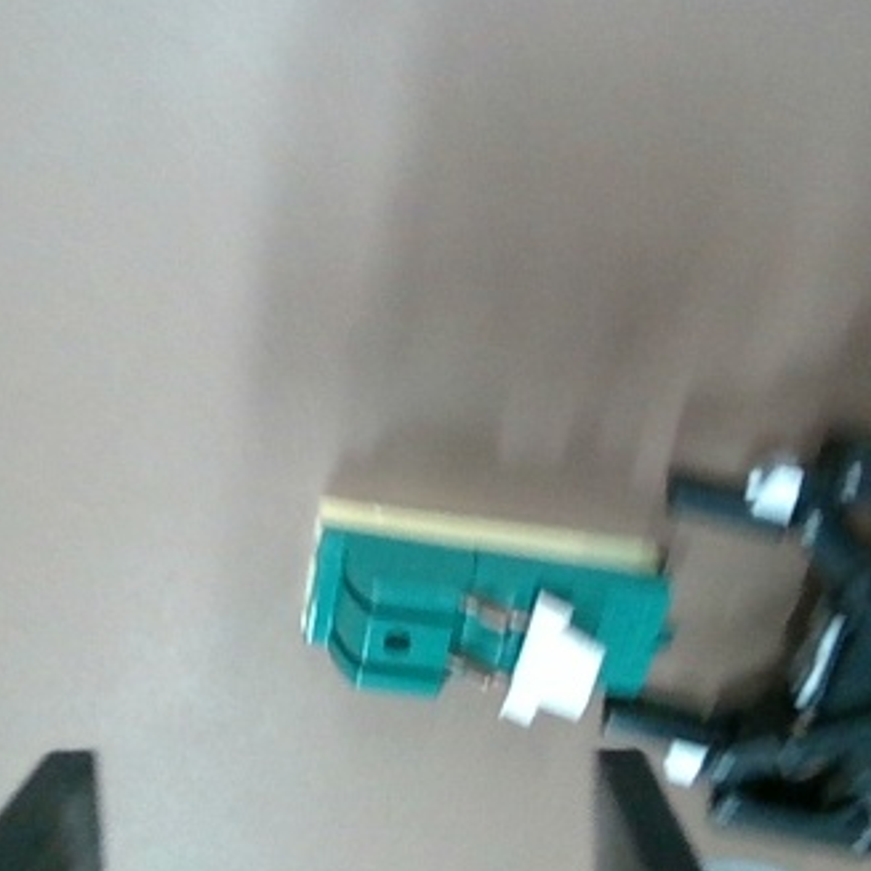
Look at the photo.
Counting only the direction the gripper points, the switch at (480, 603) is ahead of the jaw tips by 162 millimeters.
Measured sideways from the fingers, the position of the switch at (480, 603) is 35 millimeters right.
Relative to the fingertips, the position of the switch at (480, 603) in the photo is higher.
